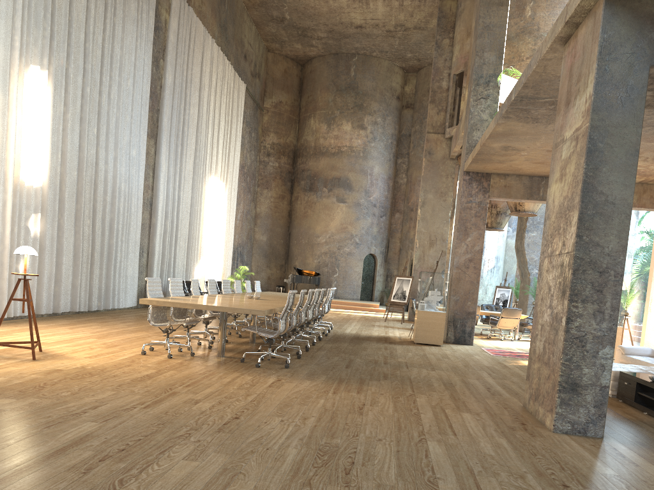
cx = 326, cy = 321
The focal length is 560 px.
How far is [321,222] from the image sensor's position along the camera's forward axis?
2633 centimetres

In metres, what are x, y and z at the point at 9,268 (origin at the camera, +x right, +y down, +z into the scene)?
(-5.41, -0.89, 9.55)

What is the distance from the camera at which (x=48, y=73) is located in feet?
33.2

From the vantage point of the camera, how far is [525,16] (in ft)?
48.7

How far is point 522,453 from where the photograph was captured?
432cm

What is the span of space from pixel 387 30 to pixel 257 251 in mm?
11083

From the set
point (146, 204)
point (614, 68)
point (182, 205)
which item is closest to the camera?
point (614, 68)

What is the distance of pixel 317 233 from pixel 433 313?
15380mm

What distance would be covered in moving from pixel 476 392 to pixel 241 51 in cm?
1974

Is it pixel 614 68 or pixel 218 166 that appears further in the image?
pixel 218 166

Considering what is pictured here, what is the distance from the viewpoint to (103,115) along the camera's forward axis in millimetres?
12062

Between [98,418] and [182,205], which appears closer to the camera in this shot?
[98,418]

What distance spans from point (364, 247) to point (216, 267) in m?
8.22

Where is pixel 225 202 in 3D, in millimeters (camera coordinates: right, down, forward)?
(-3855, -4479, 21240)

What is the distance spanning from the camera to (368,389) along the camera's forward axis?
6.37 meters

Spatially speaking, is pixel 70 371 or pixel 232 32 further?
pixel 232 32

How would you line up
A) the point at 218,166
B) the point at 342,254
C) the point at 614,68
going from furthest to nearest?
the point at 342,254 → the point at 218,166 → the point at 614,68

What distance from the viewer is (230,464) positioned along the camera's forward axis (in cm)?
350

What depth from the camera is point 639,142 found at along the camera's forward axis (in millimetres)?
4847

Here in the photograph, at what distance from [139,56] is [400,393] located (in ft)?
37.3

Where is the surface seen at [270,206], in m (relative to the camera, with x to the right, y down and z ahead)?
(-2.73, -5.52, 27.07)

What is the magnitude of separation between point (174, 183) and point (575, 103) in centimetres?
1299

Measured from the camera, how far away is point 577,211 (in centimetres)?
498
